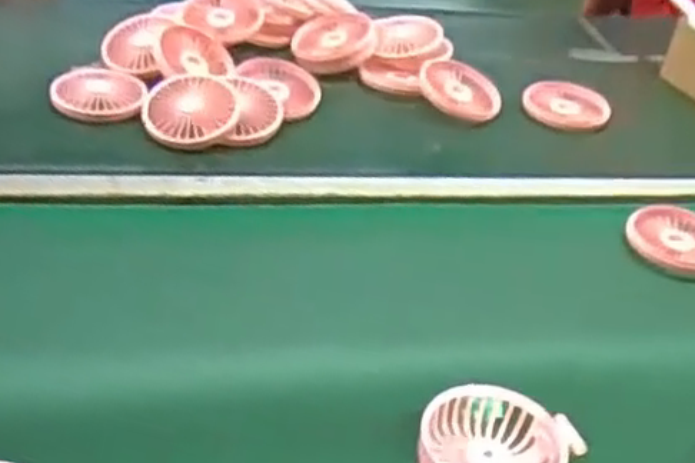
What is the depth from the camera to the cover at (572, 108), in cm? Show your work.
Opposite edges: (522, 107), (611, 108)
Physical span across the view: about 9.3 cm
Span in pixels = sqrt((611 - 522)^2 + (108 - 107)^2) = 89 px
Focal length: about 930 px
Distance from the camera = focal length * physical span / span in pixels = 930 * 9.3 / 89 = 97.2 cm
